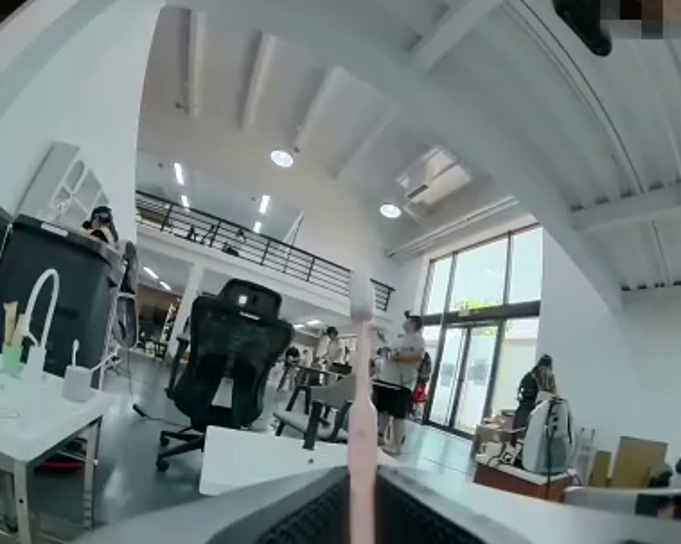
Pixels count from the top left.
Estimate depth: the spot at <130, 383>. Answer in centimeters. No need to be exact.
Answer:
252
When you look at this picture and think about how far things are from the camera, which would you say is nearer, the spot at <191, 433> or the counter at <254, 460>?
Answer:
counter at <254, 460>
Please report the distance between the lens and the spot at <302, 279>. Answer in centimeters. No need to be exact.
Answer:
695
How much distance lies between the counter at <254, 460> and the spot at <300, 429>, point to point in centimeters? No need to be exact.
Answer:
68
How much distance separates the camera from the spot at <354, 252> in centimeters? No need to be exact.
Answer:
786
